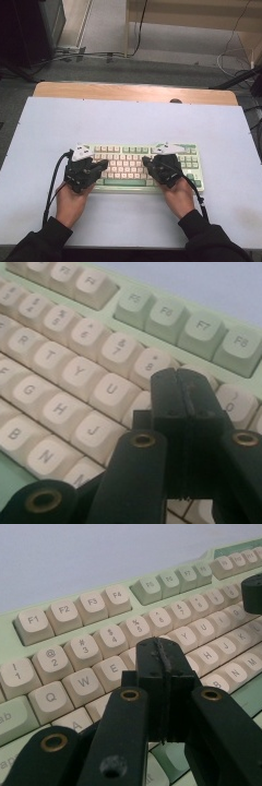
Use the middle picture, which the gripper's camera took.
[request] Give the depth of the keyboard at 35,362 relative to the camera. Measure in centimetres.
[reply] 14.6 centimetres.
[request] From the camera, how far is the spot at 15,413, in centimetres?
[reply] 13.7 centimetres.
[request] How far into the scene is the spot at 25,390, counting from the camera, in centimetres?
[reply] 13.9 centimetres.
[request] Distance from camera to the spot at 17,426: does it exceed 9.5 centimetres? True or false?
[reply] True.
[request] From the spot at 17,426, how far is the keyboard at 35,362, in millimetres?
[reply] 33 millimetres.
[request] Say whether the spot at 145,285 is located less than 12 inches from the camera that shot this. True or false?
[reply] True.
